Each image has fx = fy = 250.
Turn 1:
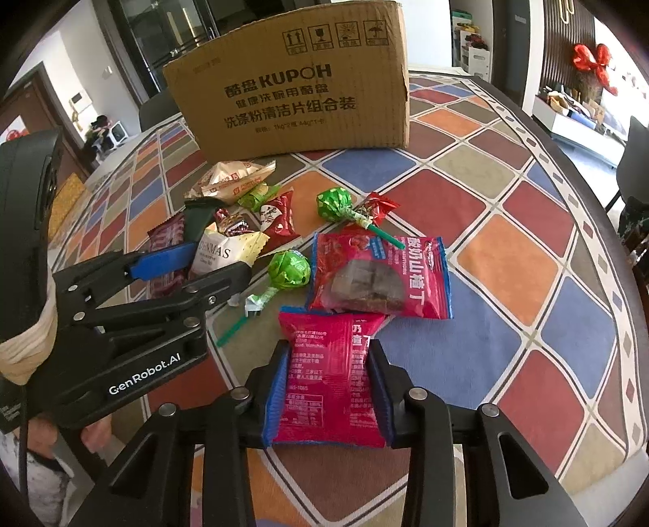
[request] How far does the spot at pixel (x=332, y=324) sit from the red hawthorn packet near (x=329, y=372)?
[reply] 2.5cm
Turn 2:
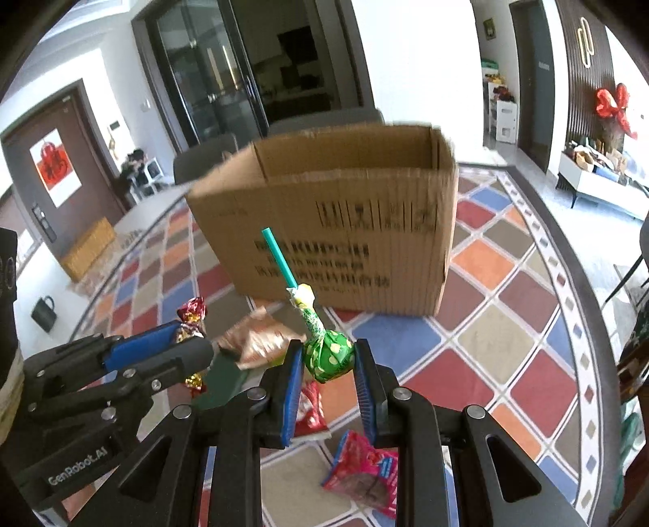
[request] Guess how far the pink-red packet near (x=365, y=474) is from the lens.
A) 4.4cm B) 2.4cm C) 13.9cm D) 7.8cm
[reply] C
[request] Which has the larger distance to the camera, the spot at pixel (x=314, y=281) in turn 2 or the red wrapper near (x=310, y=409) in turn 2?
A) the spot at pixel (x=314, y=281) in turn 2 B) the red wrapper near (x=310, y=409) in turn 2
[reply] A
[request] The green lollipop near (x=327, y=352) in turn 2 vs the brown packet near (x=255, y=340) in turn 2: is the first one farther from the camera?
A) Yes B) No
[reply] B
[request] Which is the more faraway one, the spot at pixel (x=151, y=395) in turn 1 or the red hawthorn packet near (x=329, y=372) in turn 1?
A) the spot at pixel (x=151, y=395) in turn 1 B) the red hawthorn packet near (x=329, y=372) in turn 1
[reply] A
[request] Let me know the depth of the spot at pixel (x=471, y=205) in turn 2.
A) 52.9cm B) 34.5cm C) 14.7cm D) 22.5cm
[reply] B
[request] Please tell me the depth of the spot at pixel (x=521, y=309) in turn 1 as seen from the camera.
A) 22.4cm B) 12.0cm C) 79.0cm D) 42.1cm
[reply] B
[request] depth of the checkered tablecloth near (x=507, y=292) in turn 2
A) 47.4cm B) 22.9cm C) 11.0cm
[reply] B
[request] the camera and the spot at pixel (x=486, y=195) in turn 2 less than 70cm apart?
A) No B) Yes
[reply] B
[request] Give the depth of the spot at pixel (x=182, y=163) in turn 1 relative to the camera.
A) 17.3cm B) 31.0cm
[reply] B
